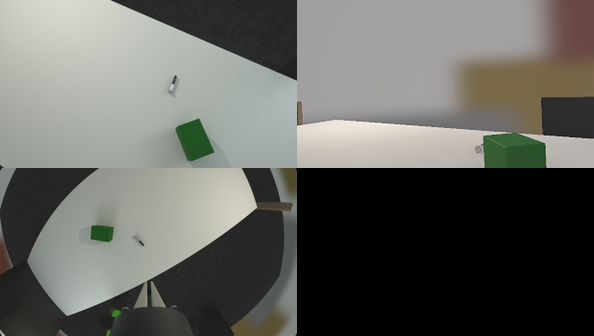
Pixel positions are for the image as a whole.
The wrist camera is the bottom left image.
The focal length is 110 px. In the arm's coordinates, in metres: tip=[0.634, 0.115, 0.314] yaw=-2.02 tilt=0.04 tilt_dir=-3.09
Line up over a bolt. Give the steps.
Bolt: at (139, 240)
Spot straight below the gripper: (145, 241)
Offset right in the picture ≈ -0.027 m
Offset up in the picture ≈ 0.008 m
Picture right, in the arm's axes = (cos(yaw), sin(yaw)) = (cos(-2.02), sin(-2.02)) = (-0.434, -0.901)
Picture up, in the arm's axes = (-sin(yaw), cos(yaw)) = (0.901, -0.434)
Move = offset right · picture right + offset up · picture up = -0.027 · (-0.434, -0.901) + 0.008 · (0.901, -0.434) = (0.019, 0.021) m
Goal = tip + move = (0.634, 0.115) + (0.019, 0.021) = (0.653, 0.136) m
Distance to move = √(0.019² + 0.021²) = 0.028 m
Lined up before the move (within 0.02 m)? 0.028 ≥ 0.02, so no
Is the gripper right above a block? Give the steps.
Block: at (102, 233)
Spot straight below the gripper: (145, 241)
Offset right in the picture ≈ -0.166 m
Offset up in the picture ≈ 0.051 m
Picture right, in the arm's axes = (cos(yaw), sin(yaw)) = (cos(-2.02), sin(-2.02)) = (-0.434, -0.901)
Picture up, in the arm's axes = (-sin(yaw), cos(yaw)) = (0.901, -0.434)
Move = offset right · picture right + offset up · picture up = -0.166 · (-0.434, -0.901) + 0.051 · (0.901, -0.434) = (0.118, 0.127) m
Goal = tip + move = (0.634, 0.115) + (0.118, 0.127) = (0.752, 0.242) m
Distance to move = √(0.118² + 0.127²) = 0.173 m
Lined up (within 0.02 m)? 0.173 ≥ 0.02, so no
